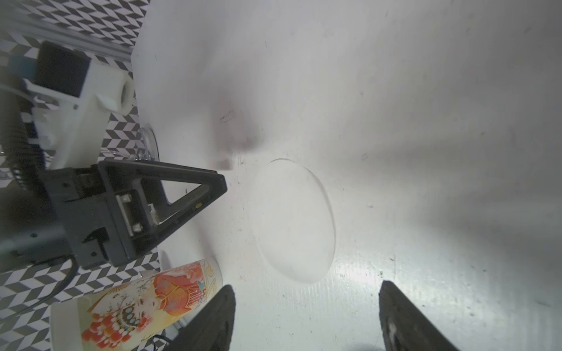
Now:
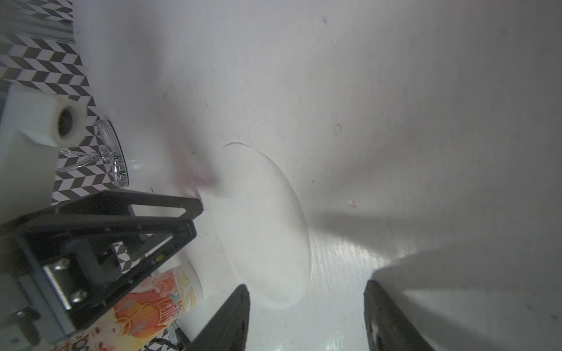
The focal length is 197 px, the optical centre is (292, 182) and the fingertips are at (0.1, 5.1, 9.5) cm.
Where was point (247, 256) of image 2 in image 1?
[278, 247]
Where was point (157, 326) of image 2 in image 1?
[185, 308]
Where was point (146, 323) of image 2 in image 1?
[177, 303]
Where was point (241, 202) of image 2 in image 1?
[279, 202]
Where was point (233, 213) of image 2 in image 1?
[271, 211]
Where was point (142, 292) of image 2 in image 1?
[176, 276]
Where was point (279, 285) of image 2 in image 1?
[305, 269]
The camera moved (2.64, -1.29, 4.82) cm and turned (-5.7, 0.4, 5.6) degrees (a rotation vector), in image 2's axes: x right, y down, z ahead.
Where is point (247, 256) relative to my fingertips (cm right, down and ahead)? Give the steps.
In image 1: (278, 247)
Lens distortion: small
Corrected for the turn = (278, 247) rotated by (5.7, -0.4, -5.6) degrees = (282, 227)
Shift in x = 282 - 247 = 35 px
Pixels from centre = 282 - 292 = -10 px
Depth = (focal length · move right - pixels from centre · move ahead) / shift = (197 · 2.64 - (-10) · 4.82) / 35 = (520.08 - (-48.2)) / 35 = 568.28 / 35 = 16.2 cm
Right of the camera ≈ -3.7 cm
Down from the camera ≈ 5.7 cm
Offset = (right, down, depth) - fingertips = (-3.7, 5.7, 16.2) - (0.1, 5.1, 9.5) = (-3.8, 0.6, 6.7) cm
Is that point where the fingertips would close? no
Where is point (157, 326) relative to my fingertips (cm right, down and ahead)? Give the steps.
In image 1: (185, 308)
Lens distortion: small
Corrected for the turn = (185, 308) rotated by (5.7, -0.4, -5.6) degrees = (201, 291)
Shift in x = 201 - 157 = 44 px
Pixels from centre = 201 - 292 = -91 px
Depth = (focal length · move right - pixels from centre · move ahead) / shift = (197 · 2.64 - (-91) · 4.82) / 44 = (520.08 - (-438.62)) / 44 = 958.7 / 44 = 21.8 cm
Right of the camera ≈ -15.1 cm
Down from the camera ≈ 15.0 cm
Offset = (right, down, depth) - fingertips = (-15.1, 15.0, 21.8) - (0.1, 5.1, 9.5) = (-15.2, 9.9, 12.3) cm
Is that point where the fingertips would close? no
